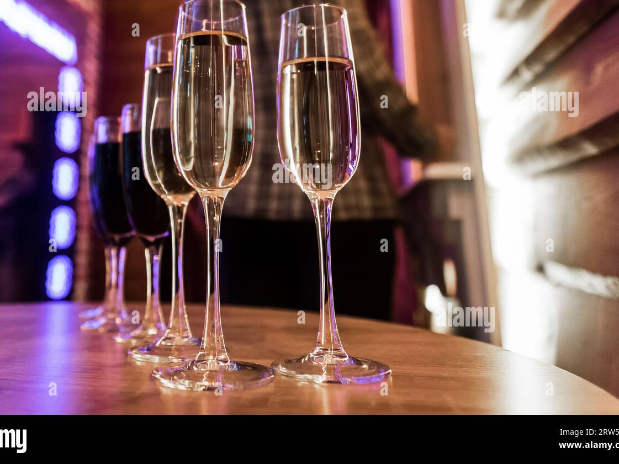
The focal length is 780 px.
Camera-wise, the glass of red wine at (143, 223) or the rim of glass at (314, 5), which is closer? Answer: The rim of glass
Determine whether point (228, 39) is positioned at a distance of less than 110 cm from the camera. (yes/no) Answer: Yes
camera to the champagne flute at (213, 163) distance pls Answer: 475 mm
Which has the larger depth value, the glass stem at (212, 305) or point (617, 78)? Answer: Point (617, 78)
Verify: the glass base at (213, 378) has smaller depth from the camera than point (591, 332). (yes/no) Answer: Yes
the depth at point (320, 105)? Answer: 492 mm
